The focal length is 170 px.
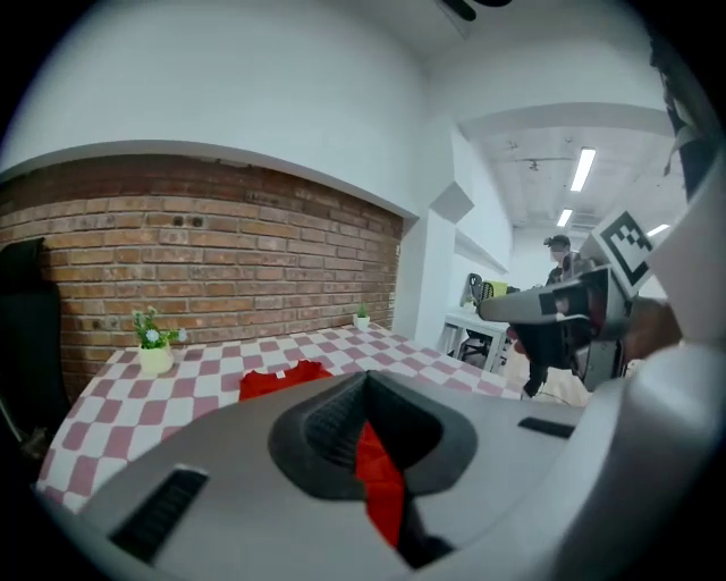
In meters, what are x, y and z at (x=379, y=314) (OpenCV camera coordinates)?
(0.101, 0.160, 1.080)

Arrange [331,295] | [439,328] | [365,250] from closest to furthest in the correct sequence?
1. [331,295]
2. [365,250]
3. [439,328]

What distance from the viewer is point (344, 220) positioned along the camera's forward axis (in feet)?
2.673

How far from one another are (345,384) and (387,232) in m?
1.021

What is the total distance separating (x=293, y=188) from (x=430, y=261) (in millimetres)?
847

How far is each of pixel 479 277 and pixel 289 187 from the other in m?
2.503

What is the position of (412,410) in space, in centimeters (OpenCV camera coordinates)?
(2.2, 5.4, 6.6)

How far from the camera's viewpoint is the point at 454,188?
849 mm

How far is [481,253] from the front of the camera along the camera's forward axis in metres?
2.164

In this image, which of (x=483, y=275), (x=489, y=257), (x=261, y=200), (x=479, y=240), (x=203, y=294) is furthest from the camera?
(x=483, y=275)

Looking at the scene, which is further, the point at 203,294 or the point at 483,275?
the point at 483,275

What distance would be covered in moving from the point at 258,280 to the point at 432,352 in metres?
0.771

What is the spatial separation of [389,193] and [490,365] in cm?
139.0

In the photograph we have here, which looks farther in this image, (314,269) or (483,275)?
(483,275)

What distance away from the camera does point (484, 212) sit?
1.900 metres

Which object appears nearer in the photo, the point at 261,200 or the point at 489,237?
the point at 261,200

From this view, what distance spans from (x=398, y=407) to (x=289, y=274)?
0.709 m

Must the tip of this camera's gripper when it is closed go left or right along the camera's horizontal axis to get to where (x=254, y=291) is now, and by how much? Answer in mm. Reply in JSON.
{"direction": "left", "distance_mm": 434}

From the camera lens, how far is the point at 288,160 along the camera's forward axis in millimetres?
475

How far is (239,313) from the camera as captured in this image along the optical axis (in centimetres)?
57.9

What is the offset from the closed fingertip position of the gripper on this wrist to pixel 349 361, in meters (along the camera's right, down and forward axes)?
(-0.055, 0.197, 0.462)

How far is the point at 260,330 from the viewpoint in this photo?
2.092ft

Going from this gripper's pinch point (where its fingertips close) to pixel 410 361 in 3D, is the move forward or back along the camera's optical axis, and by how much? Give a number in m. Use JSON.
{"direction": "forward", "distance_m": 0.488}

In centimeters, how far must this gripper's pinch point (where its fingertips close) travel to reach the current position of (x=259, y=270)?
66.0

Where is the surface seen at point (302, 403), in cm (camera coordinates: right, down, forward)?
(-2.8, 5.1, 6.7)

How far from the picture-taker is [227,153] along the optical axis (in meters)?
0.376

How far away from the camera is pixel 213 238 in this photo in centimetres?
48.1
